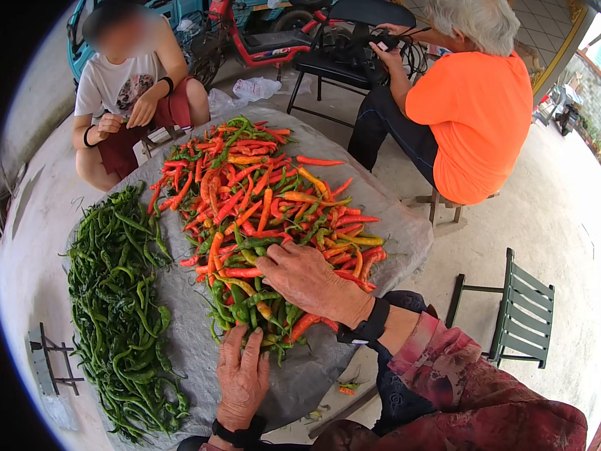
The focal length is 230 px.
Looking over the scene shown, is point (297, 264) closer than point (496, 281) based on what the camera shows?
Yes

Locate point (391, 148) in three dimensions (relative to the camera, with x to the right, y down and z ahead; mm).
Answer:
(495, -439, 1176)

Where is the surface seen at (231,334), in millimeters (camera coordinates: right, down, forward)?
(-101, 146, 284)

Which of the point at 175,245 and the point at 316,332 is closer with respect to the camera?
the point at 316,332

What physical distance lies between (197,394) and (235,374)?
0.521ft

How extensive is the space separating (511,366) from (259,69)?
248.6 cm

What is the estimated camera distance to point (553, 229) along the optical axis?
1.047 meters

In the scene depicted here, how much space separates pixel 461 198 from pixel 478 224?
617 millimetres

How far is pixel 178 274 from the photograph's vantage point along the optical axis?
438 mm

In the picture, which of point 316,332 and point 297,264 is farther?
point 316,332

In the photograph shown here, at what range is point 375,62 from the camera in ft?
2.571

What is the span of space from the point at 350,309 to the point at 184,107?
0.831 m

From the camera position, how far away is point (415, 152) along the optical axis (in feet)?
2.143

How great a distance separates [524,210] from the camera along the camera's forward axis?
3.636 ft

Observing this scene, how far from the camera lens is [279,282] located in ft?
0.931

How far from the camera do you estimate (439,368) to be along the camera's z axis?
0.734 feet

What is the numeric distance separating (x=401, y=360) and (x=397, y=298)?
0.112 metres

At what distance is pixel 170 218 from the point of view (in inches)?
20.33

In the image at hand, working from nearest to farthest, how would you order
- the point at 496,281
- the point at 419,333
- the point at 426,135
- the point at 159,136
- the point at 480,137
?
the point at 419,333 → the point at 480,137 → the point at 426,135 → the point at 496,281 → the point at 159,136

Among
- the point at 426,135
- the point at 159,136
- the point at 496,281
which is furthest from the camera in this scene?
the point at 159,136

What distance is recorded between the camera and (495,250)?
3.027 ft

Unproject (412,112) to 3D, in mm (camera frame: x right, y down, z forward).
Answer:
(286, -309, 510)

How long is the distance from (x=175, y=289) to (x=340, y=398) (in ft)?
2.078
